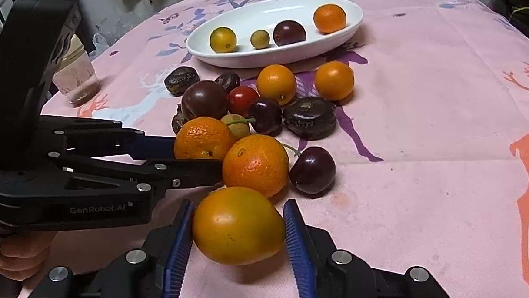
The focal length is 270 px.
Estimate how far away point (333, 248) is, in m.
0.083
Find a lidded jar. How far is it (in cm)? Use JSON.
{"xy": [78, 78], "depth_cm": 38.5}
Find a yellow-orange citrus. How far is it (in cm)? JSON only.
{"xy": [238, 226], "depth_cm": 10.2}
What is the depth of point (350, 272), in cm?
6.8
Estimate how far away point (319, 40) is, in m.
0.251
